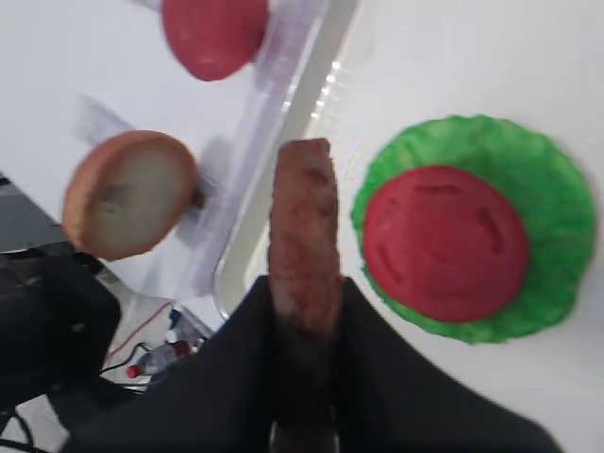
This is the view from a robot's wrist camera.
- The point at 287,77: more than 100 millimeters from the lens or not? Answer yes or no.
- yes
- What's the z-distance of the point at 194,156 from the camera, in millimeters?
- 359 millimeters
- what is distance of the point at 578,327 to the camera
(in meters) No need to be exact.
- 0.24 meters
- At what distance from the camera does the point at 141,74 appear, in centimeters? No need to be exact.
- 37 centimeters
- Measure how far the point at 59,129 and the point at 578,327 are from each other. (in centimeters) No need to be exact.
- 44 centimeters
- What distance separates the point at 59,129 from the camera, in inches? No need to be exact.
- 17 inches
